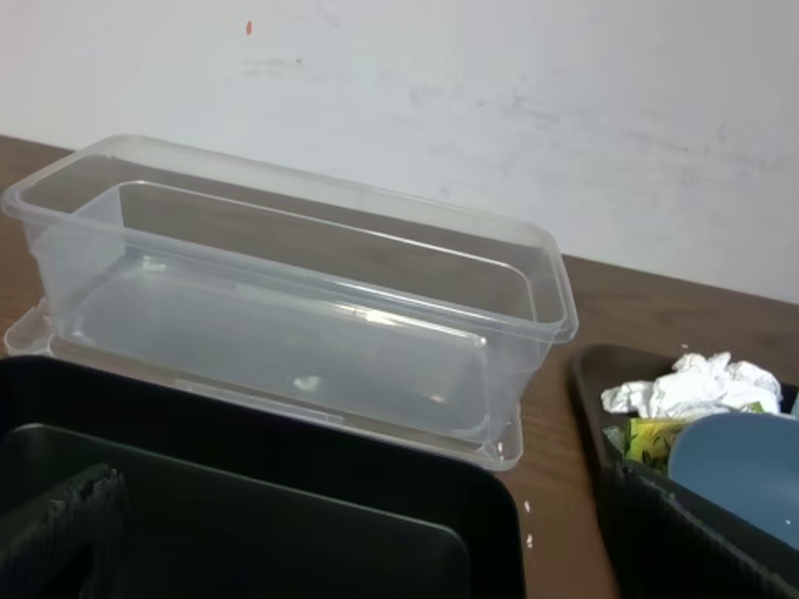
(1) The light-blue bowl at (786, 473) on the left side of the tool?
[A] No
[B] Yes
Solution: [A]
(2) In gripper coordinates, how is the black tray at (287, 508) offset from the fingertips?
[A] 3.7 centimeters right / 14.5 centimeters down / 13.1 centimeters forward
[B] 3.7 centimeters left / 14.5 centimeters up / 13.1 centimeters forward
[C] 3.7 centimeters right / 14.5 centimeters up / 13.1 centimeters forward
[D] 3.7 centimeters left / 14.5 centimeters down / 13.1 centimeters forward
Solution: [D]
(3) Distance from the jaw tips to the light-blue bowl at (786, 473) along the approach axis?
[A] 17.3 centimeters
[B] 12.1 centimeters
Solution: [A]
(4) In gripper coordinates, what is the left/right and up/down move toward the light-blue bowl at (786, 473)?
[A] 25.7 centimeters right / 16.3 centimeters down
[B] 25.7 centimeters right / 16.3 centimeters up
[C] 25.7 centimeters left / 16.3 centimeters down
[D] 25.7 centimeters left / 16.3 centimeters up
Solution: [A]
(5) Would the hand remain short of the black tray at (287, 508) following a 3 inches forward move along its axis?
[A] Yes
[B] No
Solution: [A]
